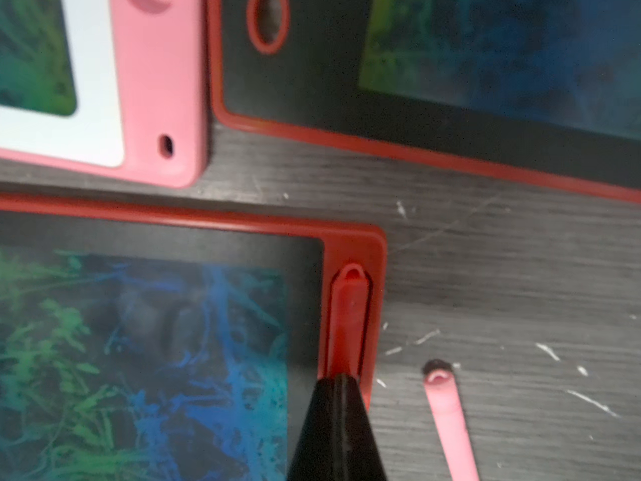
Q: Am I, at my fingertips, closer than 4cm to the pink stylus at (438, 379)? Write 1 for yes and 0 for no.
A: 1
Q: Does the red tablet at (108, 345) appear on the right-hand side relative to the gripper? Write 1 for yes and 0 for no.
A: 0
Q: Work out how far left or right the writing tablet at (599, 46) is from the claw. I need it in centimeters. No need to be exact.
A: right 4
